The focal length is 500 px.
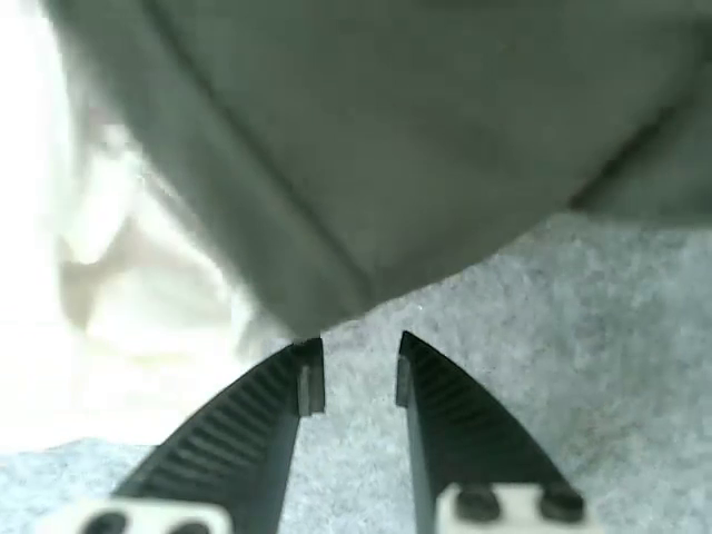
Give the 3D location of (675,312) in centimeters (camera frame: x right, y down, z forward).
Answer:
(9.7, 1.4, 15.1)

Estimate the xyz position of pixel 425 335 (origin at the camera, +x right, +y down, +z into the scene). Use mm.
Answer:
(24, 22, 153)

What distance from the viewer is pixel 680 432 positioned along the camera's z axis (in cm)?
17.6

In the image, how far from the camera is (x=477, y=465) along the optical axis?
8.5 centimetres

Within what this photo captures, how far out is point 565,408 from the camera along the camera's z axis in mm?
169

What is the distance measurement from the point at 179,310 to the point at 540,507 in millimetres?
104

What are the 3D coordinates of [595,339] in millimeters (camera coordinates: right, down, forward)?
(76, 23, 155)

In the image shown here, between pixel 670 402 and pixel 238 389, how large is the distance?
145 mm

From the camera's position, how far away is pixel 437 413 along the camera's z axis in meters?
0.100

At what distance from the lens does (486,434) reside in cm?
9.4

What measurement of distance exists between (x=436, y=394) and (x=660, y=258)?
8.2 cm

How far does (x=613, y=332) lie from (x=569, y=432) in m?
0.042

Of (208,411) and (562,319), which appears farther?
(562,319)

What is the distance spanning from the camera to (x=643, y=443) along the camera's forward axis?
178 mm

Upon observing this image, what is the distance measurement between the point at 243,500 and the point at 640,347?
0.132 meters

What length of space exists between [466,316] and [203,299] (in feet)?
0.250

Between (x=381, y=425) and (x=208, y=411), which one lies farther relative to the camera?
(x=381, y=425)

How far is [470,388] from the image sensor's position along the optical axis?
109 mm

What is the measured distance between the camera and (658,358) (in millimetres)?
160

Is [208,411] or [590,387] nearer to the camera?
[208,411]

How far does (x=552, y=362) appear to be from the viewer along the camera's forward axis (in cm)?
15.9
